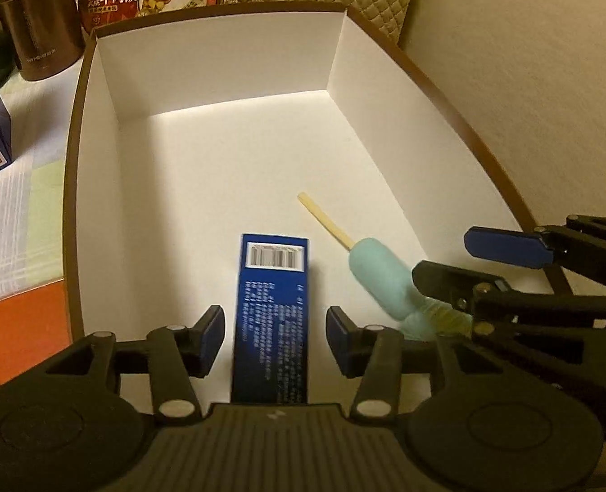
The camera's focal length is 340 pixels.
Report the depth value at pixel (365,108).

about 0.309 metres

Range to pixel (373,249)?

about 0.249 metres

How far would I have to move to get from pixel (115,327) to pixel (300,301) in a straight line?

about 0.100 metres

